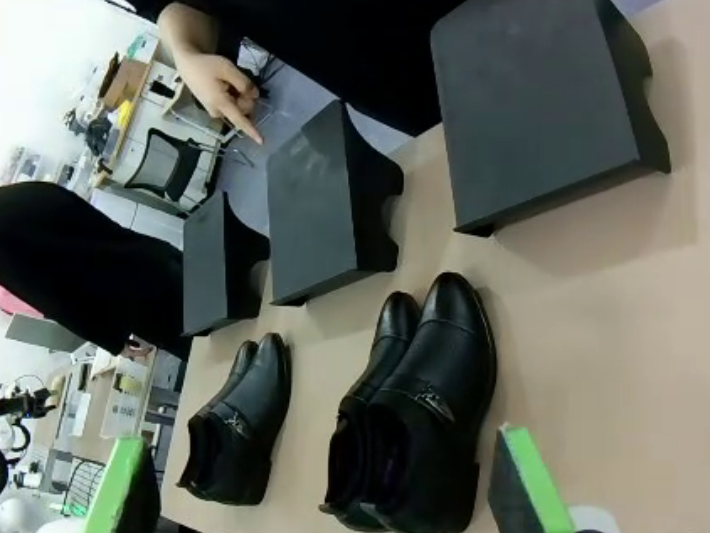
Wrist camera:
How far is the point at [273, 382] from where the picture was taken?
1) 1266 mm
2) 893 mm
2) 893 mm
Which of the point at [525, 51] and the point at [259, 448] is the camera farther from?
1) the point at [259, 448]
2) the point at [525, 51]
1) the point at [259, 448]
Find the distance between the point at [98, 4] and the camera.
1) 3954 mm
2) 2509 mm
1) 3954 mm
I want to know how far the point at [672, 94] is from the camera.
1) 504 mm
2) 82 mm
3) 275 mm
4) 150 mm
1) 504 mm
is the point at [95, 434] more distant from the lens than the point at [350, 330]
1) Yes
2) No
1) Yes
